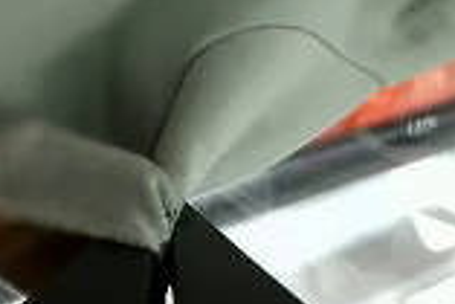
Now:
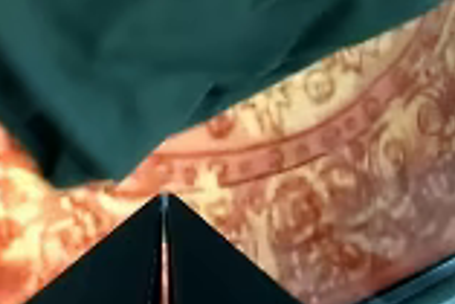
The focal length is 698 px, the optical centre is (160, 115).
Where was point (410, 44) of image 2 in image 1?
out of view
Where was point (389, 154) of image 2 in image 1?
out of view
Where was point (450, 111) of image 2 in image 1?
out of view
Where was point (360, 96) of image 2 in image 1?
out of view
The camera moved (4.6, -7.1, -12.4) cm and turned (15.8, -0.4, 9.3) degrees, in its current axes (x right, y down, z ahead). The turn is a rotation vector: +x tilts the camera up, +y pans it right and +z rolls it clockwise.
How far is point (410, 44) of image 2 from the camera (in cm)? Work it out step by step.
Same point in image 1: out of view, so can't triangulate
Estimated depth ~ 65.1 cm
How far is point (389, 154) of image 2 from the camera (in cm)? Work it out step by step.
Same point in image 1: out of view, so can't triangulate
Estimated depth ~ 64.4 cm
